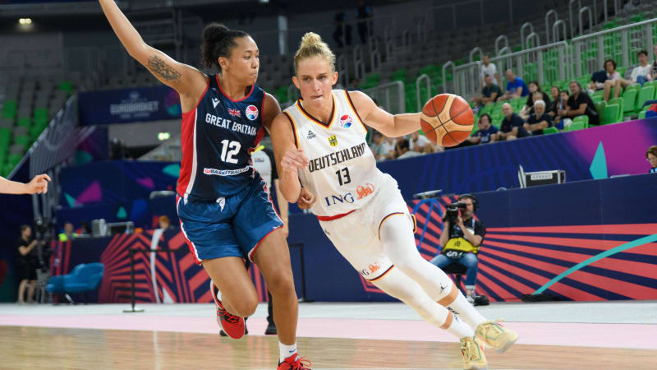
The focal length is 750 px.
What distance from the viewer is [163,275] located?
49.5 ft

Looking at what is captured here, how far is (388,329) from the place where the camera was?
7445 millimetres

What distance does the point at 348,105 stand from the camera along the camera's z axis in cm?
478

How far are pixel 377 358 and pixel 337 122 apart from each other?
169 cm

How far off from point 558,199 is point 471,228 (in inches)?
45.0

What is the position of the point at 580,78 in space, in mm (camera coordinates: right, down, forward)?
(4425, -1870, 13234)

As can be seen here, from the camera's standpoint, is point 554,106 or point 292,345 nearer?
point 292,345

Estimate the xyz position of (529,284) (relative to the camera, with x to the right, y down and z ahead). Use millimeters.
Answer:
(2603, 1293, 9758)

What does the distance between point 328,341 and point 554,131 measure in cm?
615

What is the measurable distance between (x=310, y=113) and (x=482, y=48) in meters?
16.4

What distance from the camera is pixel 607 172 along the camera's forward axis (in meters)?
9.78

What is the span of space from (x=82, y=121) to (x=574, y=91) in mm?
17936

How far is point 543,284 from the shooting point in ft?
31.6

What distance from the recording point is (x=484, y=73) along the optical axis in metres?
14.7

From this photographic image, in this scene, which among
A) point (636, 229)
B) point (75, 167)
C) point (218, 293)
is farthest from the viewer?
point (75, 167)

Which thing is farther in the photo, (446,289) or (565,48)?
(565,48)

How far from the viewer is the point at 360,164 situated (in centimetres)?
464

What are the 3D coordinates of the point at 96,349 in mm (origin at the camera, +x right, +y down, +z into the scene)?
(-2120, 1497, 6879)

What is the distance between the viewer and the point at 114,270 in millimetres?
16312

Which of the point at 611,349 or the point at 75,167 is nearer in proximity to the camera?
the point at 611,349

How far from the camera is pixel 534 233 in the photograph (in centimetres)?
972

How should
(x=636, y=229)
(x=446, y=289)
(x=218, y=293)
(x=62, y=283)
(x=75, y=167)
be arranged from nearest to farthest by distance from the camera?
(x=446, y=289), (x=218, y=293), (x=636, y=229), (x=62, y=283), (x=75, y=167)

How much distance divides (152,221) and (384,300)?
8359mm
